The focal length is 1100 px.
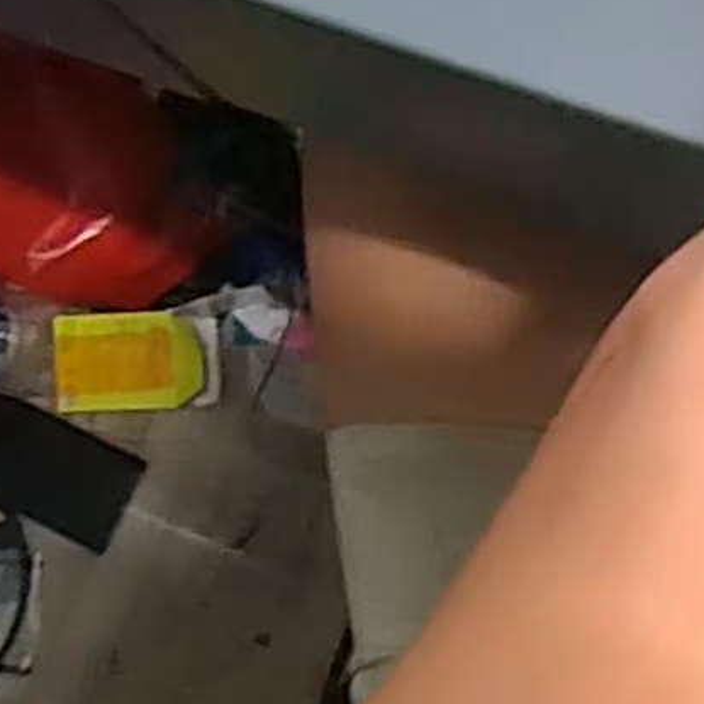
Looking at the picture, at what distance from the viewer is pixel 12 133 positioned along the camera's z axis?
0.82 metres

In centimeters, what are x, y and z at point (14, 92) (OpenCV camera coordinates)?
(-22.7, -17.8, 80.9)

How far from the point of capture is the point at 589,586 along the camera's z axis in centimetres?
13.1

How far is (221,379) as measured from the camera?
96.4 centimetres

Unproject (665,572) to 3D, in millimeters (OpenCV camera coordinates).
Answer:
(37, 26, 126)

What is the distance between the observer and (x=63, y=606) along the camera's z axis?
38.81 inches

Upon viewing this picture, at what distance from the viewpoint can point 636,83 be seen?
0.602 ft

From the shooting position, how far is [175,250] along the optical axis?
0.91 meters

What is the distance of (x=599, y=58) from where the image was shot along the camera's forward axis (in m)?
0.18

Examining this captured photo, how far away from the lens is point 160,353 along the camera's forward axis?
892mm

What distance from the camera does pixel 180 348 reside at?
0.88 meters
